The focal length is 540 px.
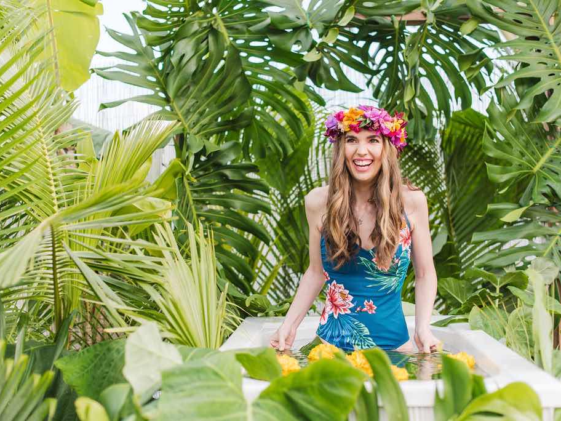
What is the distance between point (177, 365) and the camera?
1163 millimetres

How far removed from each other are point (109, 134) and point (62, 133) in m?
1.83

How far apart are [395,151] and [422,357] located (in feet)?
2.62

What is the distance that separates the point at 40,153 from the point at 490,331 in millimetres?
1959

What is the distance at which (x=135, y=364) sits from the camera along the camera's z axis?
1.22 m

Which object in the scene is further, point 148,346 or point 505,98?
point 505,98

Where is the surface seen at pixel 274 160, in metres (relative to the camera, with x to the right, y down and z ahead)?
(-0.04, -0.32, 3.46)

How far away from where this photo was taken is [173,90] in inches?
107

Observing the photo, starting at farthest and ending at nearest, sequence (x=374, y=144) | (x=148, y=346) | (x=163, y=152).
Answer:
(x=163, y=152)
(x=374, y=144)
(x=148, y=346)

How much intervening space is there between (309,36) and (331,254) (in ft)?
3.45

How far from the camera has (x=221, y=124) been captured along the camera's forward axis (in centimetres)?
288

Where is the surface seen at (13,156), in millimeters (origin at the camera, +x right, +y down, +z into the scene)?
(-766, -154, 1546)

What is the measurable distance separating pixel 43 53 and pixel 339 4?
4.57 feet

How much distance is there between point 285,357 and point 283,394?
49cm

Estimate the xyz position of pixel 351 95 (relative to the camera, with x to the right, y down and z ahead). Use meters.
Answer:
(0.58, -0.94, 4.45)

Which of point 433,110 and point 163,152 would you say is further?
point 163,152

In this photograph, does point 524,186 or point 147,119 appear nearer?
point 147,119

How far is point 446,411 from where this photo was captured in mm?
1262

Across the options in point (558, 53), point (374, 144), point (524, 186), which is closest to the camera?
point (374, 144)

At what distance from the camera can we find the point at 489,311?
2.52m

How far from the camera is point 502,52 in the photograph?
386 centimetres

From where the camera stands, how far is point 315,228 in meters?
2.28

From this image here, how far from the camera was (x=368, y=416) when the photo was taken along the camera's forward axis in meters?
1.29
